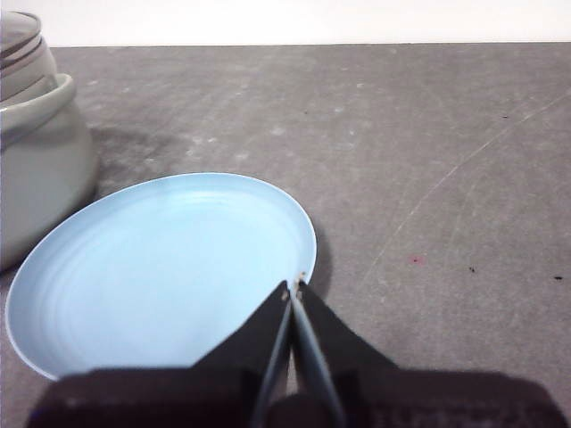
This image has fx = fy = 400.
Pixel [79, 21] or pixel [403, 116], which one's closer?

Pixel [403, 116].

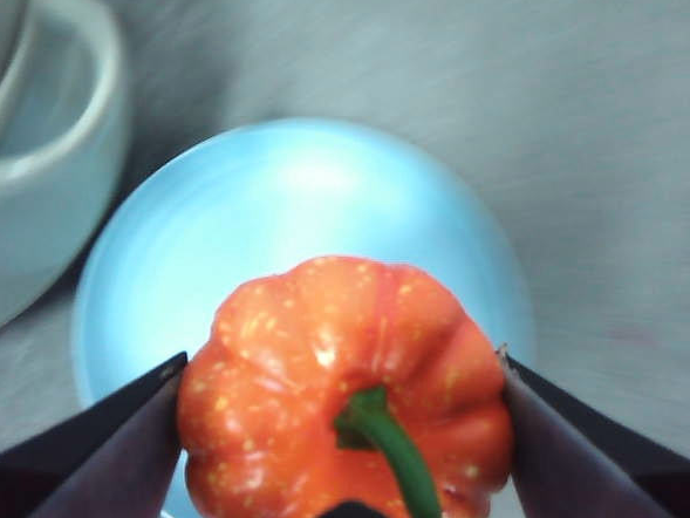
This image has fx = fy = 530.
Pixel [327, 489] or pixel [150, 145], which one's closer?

Pixel [327, 489].

